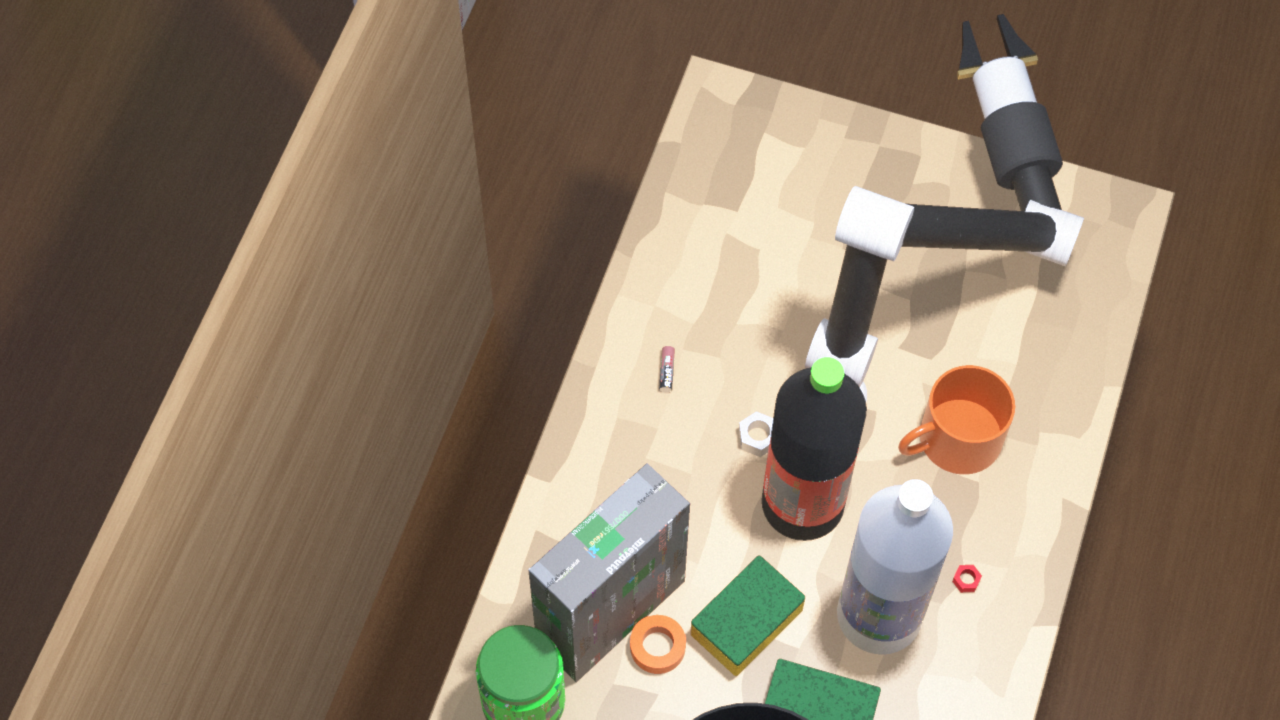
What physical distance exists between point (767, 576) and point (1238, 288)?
1456 millimetres

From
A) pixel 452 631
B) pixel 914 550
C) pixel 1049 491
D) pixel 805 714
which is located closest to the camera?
pixel 914 550

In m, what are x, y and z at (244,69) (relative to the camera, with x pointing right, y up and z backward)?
(-0.646, 0.475, -3.550)

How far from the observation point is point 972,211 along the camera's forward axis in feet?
7.098

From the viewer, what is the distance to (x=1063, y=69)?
3.560 meters

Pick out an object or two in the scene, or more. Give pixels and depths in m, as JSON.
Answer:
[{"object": "mug", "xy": [964, 420], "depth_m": 2.328}, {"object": "nut", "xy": [969, 571], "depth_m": 2.247}]

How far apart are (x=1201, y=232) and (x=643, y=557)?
65.49 inches

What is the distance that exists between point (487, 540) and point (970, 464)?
1078 millimetres

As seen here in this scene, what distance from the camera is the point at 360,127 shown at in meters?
2.394

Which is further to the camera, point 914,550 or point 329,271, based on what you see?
point 329,271

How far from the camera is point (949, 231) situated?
6.955ft

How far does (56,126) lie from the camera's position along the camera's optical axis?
3.498 metres

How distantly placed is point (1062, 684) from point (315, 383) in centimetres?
121.2

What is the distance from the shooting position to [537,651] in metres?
2.086

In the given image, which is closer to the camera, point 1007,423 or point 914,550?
point 914,550

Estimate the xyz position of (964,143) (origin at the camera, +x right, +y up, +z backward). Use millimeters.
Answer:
(372, 248, -2490)

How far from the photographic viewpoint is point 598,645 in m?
2.163

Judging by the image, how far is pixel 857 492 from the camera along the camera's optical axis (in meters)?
2.295
